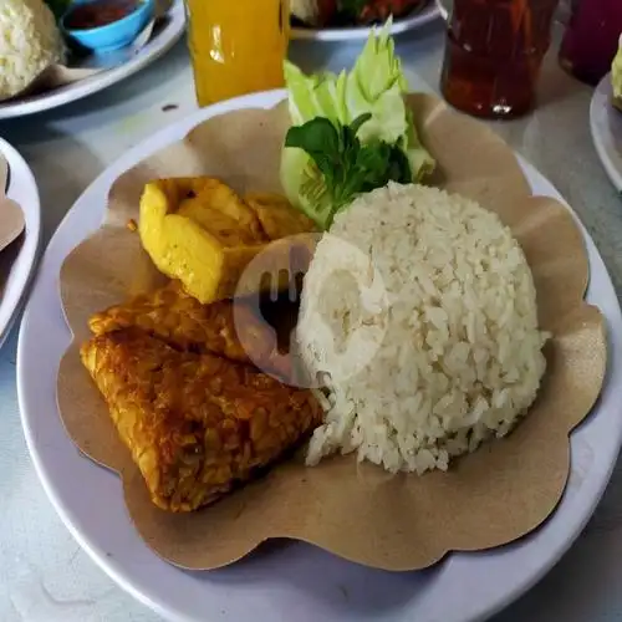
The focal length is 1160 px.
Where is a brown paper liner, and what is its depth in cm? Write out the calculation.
Position in the image: (342, 483)
Opposite edges: (74, 334), (592, 404)
Size in pixels = sqrt((592 - 74)^2 + (404 - 334)^2) = 523 px
Real size: about 18.4 cm
Distance from the camera = focal length * real size / size in pixels = 1160 * 18.4 / 523 = 40.8 cm
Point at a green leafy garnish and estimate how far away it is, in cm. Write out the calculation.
Position in the image: (343, 112)
Opposite edges: (306, 212), (388, 23)
Size in pixels = sqrt((388 - 306)^2 + (212 - 23)^2) = 206 px
Real size: about 8.9 cm
Distance from the camera = focal length * real size / size in pixels = 1160 * 8.9 / 206 = 50.1 cm
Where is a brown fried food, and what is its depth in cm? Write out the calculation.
Position in the image: (193, 416)
Opposite edges: (83, 363), (285, 450)
Size in pixels = sqrt((285 - 83)^2 + (450 - 363)^2) = 220 px
Real size: about 7.5 cm
Distance from the camera = focal length * real size / size in pixels = 1160 * 7.5 / 220 = 39.5 cm
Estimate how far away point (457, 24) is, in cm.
55.3
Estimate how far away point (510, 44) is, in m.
0.54
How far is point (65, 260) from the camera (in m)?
0.45
